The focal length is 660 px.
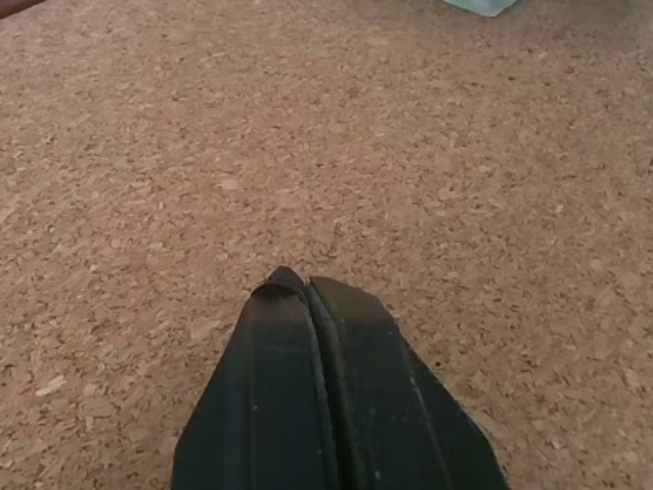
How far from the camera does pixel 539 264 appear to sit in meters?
0.123

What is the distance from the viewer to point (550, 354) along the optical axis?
0.360 ft

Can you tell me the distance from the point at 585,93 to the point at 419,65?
40 millimetres

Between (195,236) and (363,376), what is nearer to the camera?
(363,376)

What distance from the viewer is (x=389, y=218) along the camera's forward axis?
0.420ft

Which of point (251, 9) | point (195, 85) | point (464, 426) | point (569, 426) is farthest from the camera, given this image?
point (251, 9)

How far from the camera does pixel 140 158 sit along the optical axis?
0.443 feet

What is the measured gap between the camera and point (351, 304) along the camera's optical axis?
0.296 feet

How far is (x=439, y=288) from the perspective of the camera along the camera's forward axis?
0.117m

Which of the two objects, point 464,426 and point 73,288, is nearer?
point 464,426

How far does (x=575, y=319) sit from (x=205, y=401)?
6.8 centimetres

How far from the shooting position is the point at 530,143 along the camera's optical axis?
0.147 metres

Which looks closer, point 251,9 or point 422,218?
point 422,218

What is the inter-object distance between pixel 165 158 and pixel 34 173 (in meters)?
0.027

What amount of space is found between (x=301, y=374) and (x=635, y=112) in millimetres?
120

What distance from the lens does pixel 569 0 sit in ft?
0.642

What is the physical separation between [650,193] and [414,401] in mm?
91

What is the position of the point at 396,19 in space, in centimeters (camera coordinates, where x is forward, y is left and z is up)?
(18.3, -1.9, 6.3)

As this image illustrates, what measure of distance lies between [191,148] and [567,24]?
113 millimetres

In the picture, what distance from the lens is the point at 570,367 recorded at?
0.108 metres

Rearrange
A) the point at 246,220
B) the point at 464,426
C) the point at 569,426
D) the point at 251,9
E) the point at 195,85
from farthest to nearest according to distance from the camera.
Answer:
the point at 251,9 → the point at 195,85 → the point at 246,220 → the point at 569,426 → the point at 464,426

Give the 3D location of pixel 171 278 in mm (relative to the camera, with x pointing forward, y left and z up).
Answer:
(114, 27, -6)

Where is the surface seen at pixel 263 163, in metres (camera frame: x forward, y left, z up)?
(0.137, 0.013, 0.017)
